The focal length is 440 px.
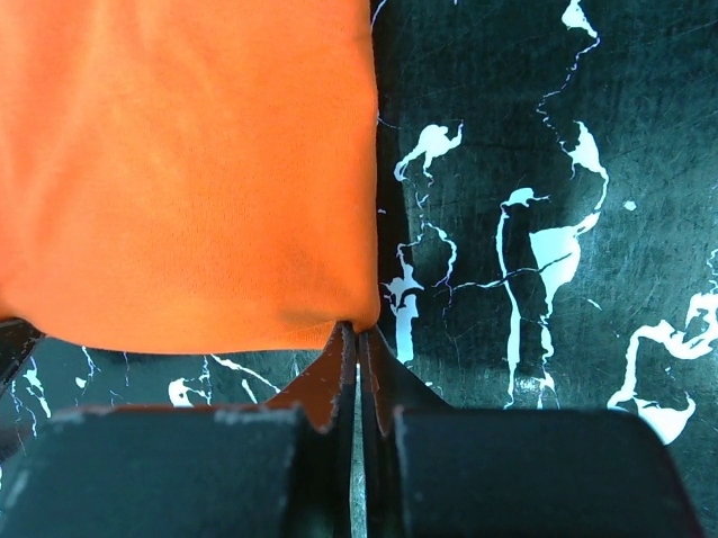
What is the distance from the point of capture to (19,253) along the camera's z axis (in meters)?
0.173

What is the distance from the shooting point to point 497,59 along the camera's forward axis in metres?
0.119

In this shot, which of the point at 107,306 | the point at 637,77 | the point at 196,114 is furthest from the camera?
the point at 107,306

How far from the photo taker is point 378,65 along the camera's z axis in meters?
0.128

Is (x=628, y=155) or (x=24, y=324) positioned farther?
(x=24, y=324)

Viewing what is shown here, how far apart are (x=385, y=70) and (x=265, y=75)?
1.36 inches

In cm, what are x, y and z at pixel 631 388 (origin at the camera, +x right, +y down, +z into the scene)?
(8.3, 3.6, 13.1)

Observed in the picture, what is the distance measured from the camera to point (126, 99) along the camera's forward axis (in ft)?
0.457

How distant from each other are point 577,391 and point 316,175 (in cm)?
10.5

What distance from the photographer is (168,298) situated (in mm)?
153

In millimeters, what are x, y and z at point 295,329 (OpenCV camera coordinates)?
(-21, 20, 147)

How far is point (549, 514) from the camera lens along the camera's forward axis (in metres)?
0.029

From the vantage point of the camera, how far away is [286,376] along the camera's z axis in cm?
16.8

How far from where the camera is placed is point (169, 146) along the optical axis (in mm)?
140

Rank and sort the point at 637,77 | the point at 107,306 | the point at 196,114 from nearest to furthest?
the point at 637,77 → the point at 196,114 → the point at 107,306

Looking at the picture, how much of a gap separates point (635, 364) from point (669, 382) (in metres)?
0.011

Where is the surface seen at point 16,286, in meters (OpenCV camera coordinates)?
(-0.139, 0.007, 0.178)

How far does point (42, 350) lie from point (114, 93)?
136 millimetres

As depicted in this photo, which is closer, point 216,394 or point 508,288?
point 508,288

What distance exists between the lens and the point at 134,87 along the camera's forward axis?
0.451 ft

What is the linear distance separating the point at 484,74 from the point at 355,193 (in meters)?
0.048

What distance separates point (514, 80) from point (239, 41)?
7.8cm
